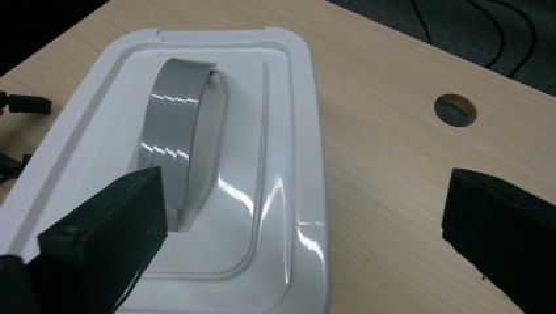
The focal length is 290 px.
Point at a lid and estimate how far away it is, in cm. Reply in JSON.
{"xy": [276, 216], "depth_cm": 14.9}
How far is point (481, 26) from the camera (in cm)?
125.6
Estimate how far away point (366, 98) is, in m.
0.362
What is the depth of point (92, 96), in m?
0.197
